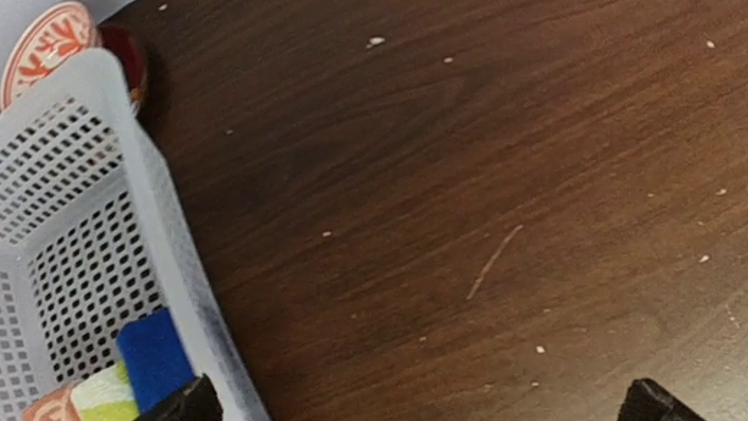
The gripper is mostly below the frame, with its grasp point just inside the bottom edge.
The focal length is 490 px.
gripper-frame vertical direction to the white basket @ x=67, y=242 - down
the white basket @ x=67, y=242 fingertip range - 15 inches
